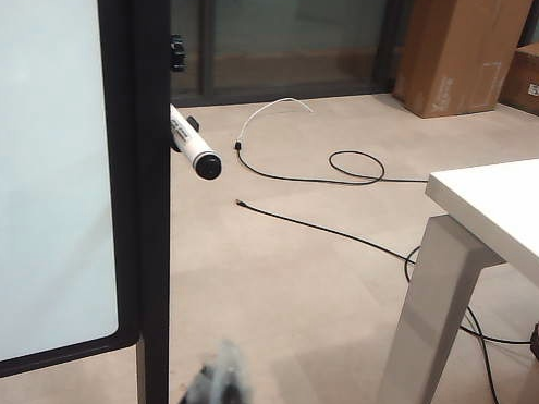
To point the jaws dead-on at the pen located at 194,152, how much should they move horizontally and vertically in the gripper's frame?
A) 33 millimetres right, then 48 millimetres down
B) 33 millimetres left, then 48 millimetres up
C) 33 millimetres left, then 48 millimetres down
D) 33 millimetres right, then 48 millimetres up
C)
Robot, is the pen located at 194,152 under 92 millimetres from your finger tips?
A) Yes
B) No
B)
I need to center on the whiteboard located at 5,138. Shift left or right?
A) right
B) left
B)
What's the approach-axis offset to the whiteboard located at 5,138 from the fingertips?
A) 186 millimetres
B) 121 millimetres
A)
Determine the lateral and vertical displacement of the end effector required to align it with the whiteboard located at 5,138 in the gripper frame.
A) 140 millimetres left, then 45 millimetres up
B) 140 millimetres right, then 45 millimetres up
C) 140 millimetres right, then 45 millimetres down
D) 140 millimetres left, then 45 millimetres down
D)
